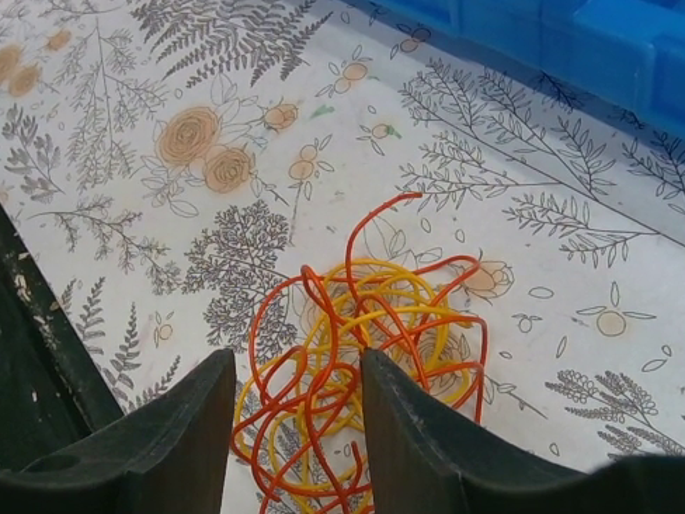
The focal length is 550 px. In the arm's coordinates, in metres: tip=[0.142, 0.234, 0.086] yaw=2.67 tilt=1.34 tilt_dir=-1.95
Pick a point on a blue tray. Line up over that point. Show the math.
Blue tray: pixel (646, 27)
Going straight down, the gripper lands at: (370, 420)
Gap right in the picture ≈ 0.110 m
Gap up in the picture ≈ 0.102 m
Picture right, in the arm's axes = (cos(yaw), sin(yaw)) = (cos(2.67), sin(2.67)) = (-0.891, 0.454)
Picture up, in the arm's axes = (-sin(yaw), cos(yaw)) = (-0.454, -0.891)
Move = gap right · picture right + gap up · picture up = 0.110 · (-0.891, 0.454) + 0.102 · (-0.454, -0.891) = (-0.144, -0.041) m
New position = tip + move = (0.142, 0.234) + (-0.144, -0.041) = (-0.002, 0.193) m
Distance to move = √((-0.144)² + (-0.041)²) = 0.150 m
Lined up before moving (within 0.02 m)? 0.150 ≥ 0.02, so no
